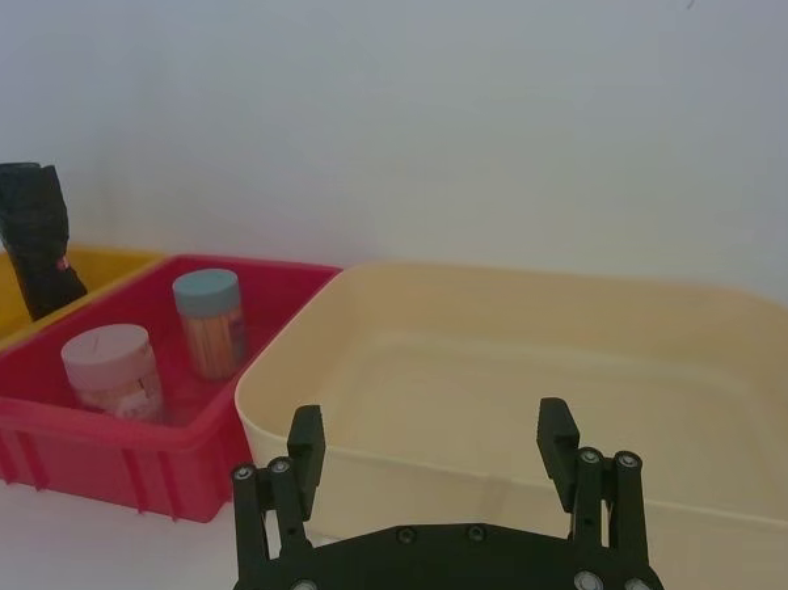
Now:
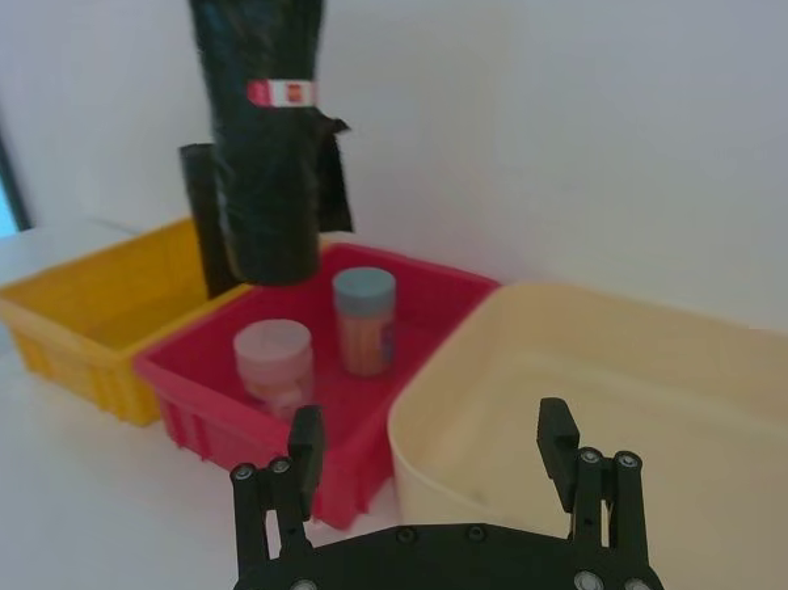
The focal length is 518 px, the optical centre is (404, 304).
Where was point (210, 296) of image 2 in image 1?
[33, 319]
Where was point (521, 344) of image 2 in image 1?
[370, 324]
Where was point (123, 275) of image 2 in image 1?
out of view
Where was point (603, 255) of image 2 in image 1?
[430, 229]
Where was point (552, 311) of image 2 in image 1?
[394, 288]
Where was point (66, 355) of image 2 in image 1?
out of view
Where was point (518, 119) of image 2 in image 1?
[334, 109]
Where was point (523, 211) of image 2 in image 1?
[353, 196]
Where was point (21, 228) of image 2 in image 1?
out of view
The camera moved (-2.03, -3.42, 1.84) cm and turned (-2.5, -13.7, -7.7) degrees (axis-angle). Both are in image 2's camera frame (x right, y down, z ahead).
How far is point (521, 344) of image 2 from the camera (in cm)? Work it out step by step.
Same point in image 1: (370, 324)
Lens distortion: small
Corrected for the turn = (370, 324) rotated by (2.5, 13.7, 7.7) degrees = (494, 305)
Shift in y = 305 - 344 = -39 px
Pixels from centre = 305 - 304 = 1 px
Depth = (focal length × move down - pixels from centre × move ahead) / shift = (518 × (-3.42) - 1 × 1.84) / (-39) = (-1771.56 - 1.84) / (-39) = -1773.4 / (-39) = 45.5 cm
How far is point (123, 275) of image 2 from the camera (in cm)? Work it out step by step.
Same point in image 1: out of view, so can't triangulate
Depth ≈ 52.3 cm
